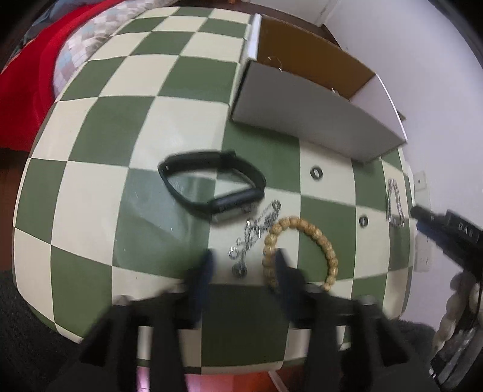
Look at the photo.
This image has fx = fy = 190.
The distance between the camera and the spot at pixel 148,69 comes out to 15.2 centimeters.
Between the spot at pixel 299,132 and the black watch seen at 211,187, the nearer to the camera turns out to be the black watch seen at 211,187.
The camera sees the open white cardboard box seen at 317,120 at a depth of 14.6 centimeters.
